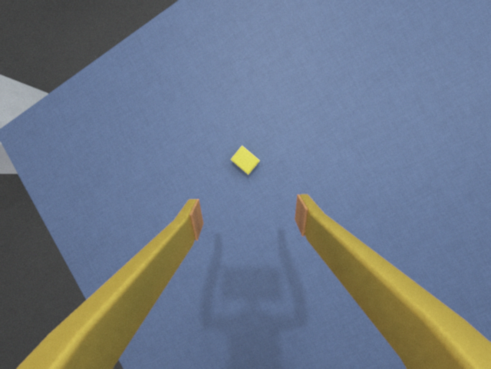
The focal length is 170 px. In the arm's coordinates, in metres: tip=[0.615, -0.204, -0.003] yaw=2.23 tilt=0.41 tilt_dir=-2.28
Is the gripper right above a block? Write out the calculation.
Block: pixel (245, 160)
Going straight down, the gripper lands at: (253, 195)
Gap right in the picture ≈ -0.008 m
Gap up in the picture ≈ 0.044 m
Picture right, in the arm's axes = (cos(yaw), sin(yaw)) = (cos(2.23), sin(2.23)) = (-0.612, 0.790)
Picture up, in the arm's axes = (-sin(yaw), cos(yaw)) = (-0.790, -0.612)
Move = gap right × picture right + gap up × picture up = -0.008 × (-0.612, 0.790) + 0.044 × (-0.790, -0.612) = (-0.030, -0.033) m
New position = tip + move = (0.615, -0.204) + (-0.030, -0.033) = (0.585, -0.237) m
Distance to move = √((-0.030)² + (-0.033)²) = 0.045 m
Lined up (within 0.02 m)? 0.045 ≥ 0.02, so no
